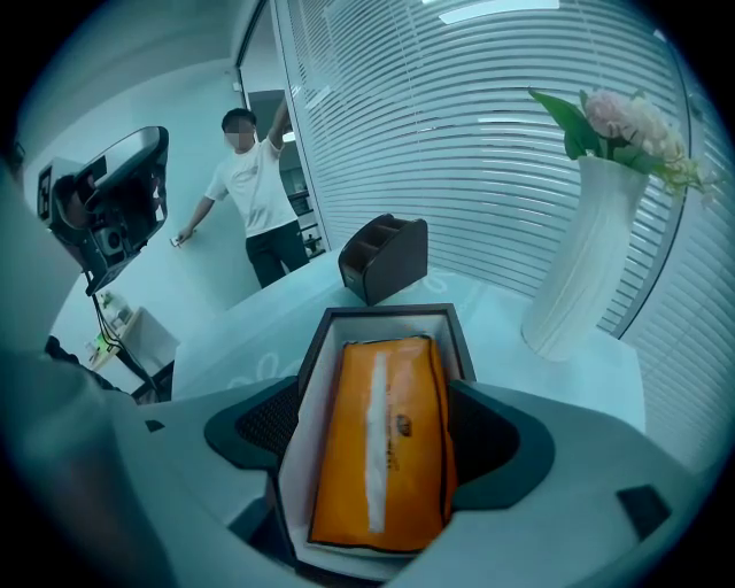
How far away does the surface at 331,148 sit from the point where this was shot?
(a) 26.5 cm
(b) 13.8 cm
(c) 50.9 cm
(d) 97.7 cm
(c) 50.9 cm
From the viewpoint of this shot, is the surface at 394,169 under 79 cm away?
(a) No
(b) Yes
(b) Yes
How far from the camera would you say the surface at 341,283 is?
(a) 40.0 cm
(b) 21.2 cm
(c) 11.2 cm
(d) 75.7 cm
(a) 40.0 cm
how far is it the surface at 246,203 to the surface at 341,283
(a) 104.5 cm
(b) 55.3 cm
(a) 104.5 cm
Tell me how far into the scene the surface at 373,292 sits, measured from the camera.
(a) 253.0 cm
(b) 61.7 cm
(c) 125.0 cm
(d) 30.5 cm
(d) 30.5 cm
